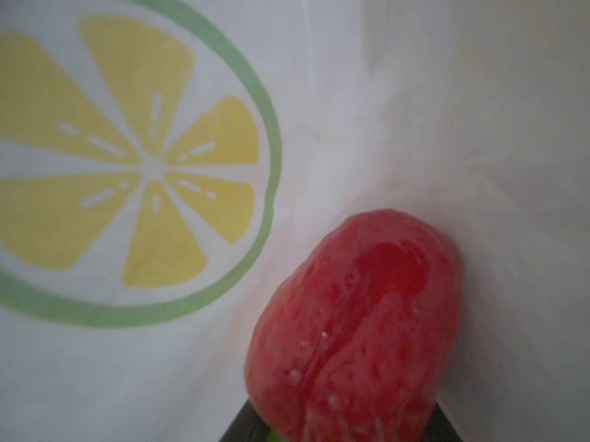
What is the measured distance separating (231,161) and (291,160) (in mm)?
24

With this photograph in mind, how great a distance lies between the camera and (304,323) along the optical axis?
0.06 m

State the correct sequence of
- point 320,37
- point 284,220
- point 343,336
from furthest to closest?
point 284,220, point 320,37, point 343,336

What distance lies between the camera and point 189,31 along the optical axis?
89 mm

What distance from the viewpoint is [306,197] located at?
10.5cm

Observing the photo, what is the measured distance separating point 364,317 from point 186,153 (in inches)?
3.38

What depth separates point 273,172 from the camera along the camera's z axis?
105mm

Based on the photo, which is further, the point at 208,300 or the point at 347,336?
the point at 208,300

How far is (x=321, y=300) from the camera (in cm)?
6.2

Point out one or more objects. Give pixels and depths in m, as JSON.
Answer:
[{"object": "strawberry", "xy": [355, 326], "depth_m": 0.059}]

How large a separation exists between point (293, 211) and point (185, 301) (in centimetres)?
5.9

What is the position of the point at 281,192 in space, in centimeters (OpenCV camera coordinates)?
(-0.5, -1.1, 10.7)

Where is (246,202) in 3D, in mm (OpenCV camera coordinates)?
(-19, -7, 108)

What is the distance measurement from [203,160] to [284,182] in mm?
32

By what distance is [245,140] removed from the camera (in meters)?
0.10

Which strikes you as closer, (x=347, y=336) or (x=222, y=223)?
(x=347, y=336)

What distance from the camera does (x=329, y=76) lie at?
8.8 cm

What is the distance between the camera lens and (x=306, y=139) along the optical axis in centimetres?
9.8
